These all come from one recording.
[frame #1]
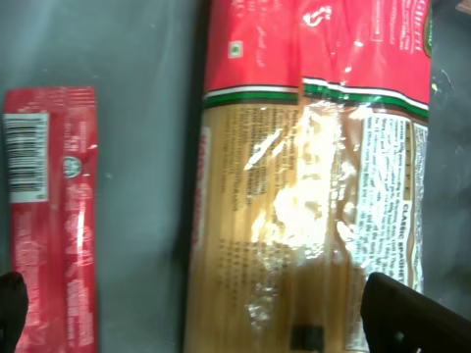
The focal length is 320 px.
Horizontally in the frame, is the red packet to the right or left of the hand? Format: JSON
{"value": "left"}
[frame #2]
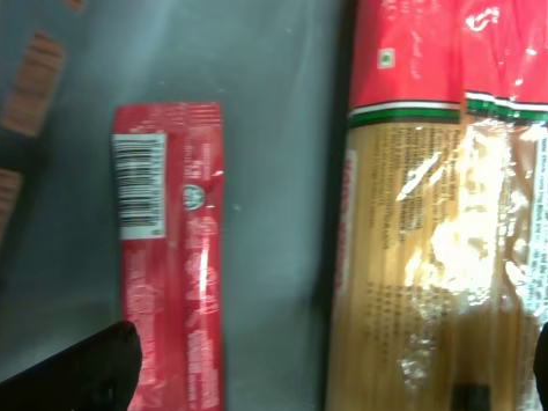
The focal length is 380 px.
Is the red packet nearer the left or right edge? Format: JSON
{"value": "left"}
